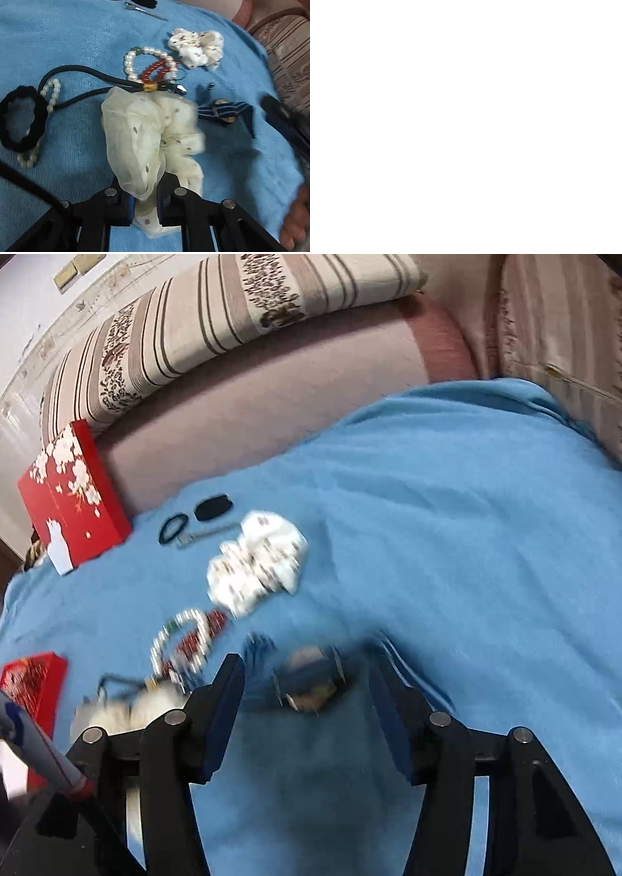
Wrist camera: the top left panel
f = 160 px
> I'm trying to figure out if the white floral scrunchie at column 198, row 51 or the gold clasp at column 150, row 87 is closer to the camera. Which?
The gold clasp is closer.
> Which is nearest the camera out of the black clip at column 143, row 0 and the cream dotted scrunchie at column 147, row 133?
The cream dotted scrunchie, I think.
> Estimate depth: point column 206, row 138.
That's 18.3 centimeters.
